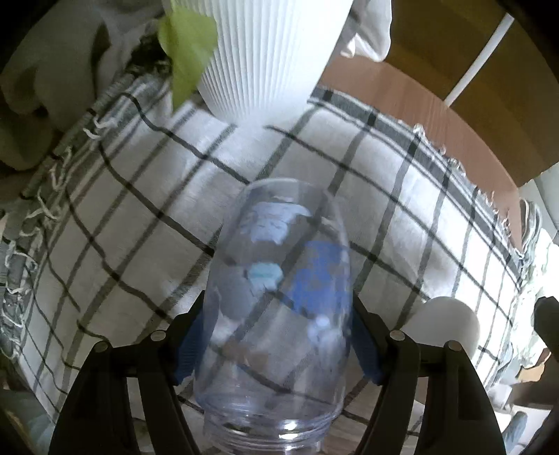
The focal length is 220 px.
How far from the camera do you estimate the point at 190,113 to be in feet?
0.59

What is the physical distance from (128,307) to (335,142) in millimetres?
228

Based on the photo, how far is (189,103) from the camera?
18.2 centimetres

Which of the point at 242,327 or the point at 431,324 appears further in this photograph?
the point at 431,324

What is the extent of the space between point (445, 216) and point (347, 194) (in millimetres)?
118

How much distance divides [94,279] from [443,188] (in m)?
0.36

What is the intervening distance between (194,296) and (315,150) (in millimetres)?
155

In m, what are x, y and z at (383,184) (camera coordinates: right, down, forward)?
(0.096, -0.048, 0.173)

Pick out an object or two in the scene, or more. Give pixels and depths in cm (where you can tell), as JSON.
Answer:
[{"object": "clear glass cup", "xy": [280, 308]}, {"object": "white ribbed plant pot", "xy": [269, 60], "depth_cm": 10.3}, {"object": "checked cloth", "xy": [122, 245], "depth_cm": 14.4}]

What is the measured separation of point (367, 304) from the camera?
5.83 inches

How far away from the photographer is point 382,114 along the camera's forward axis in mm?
188

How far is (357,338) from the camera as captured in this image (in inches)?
3.27

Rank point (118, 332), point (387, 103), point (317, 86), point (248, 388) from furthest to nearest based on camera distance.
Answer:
point (387, 103)
point (317, 86)
point (118, 332)
point (248, 388)

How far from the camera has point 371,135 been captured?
0.19 meters

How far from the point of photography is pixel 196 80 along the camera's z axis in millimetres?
69

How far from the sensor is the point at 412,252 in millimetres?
160

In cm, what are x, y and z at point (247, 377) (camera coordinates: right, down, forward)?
(-1.1, 5.0, 6.5)

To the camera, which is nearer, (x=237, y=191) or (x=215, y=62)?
(x=215, y=62)
